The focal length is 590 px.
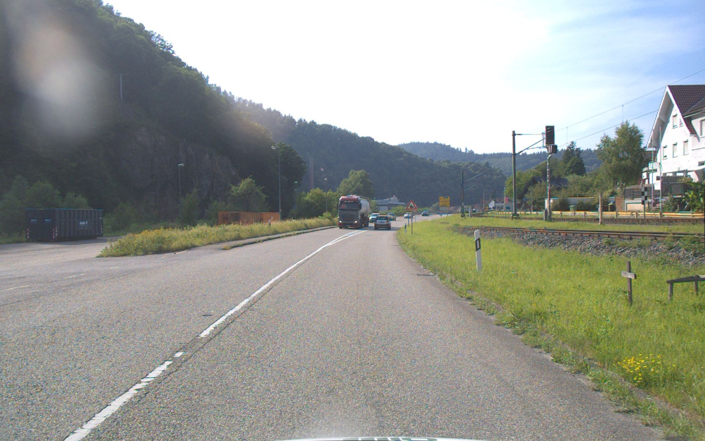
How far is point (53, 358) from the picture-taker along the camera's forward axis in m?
6.42

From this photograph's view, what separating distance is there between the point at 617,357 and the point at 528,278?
614cm

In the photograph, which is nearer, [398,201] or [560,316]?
[560,316]

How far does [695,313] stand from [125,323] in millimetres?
7742

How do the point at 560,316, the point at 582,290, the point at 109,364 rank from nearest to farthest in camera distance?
the point at 109,364 < the point at 560,316 < the point at 582,290

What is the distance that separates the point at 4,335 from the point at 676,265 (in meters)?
11.7

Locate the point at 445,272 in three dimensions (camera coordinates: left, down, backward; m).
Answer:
(-2.32, 1.42, -15.83)

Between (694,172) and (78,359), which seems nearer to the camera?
(78,359)

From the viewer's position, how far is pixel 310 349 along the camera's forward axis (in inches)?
276

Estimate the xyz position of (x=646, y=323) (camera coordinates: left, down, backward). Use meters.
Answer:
(-3.65, 1.29, -7.51)

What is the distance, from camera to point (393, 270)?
17620 millimetres

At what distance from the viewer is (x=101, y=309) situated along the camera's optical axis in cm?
979

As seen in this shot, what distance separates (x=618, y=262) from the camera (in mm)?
14028

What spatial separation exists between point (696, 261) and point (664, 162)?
5437 cm

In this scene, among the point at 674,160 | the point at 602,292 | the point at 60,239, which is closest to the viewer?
the point at 602,292

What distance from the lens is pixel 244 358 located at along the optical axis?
650cm

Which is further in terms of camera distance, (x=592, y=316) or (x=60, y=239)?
(x=60, y=239)

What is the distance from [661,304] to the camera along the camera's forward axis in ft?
28.6

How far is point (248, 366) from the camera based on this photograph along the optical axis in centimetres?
624

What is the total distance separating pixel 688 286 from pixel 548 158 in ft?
113

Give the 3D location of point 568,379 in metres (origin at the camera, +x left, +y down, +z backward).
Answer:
(-2.07, 1.52, -5.84)

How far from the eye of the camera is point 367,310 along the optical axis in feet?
32.5

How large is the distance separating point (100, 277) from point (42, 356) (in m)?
8.88
